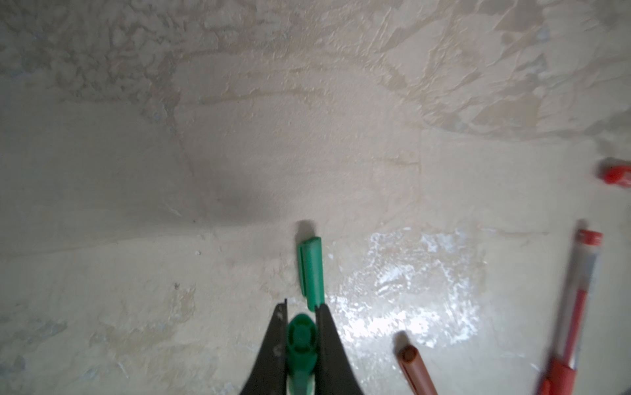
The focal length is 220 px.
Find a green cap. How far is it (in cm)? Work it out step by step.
Position in the image: (310, 249)
Opposite edges: (308, 239), (313, 311)
Size in pixels = √((313 − 308)² + (311 − 239)²) = 72 px
True size ≈ 4.2 cm
Distance from the camera = focal length × true size ÷ size in pixels = 220 × 4.2 ÷ 72 = 12.8 cm
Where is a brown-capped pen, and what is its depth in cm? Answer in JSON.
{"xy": [410, 362], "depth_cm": 14.2}
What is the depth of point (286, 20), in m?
0.13
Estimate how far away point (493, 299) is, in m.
0.15
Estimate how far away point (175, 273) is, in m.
0.14
